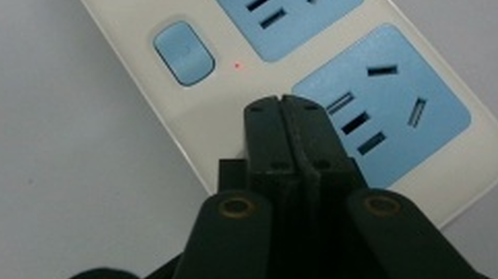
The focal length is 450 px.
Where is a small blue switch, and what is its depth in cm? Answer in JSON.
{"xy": [187, 56], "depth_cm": 12.2}
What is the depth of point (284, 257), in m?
0.079
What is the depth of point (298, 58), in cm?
12.0
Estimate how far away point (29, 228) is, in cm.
14.3
